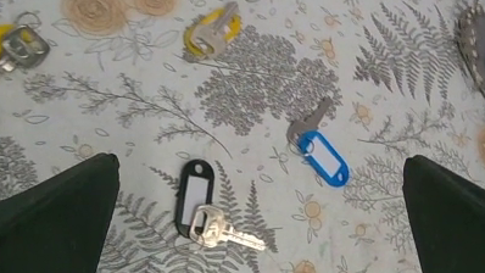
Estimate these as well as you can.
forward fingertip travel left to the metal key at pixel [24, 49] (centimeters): 11.7
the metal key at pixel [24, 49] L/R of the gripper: left
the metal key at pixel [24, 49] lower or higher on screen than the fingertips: higher
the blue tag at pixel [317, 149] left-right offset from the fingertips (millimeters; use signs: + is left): -38
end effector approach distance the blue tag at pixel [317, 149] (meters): 0.114
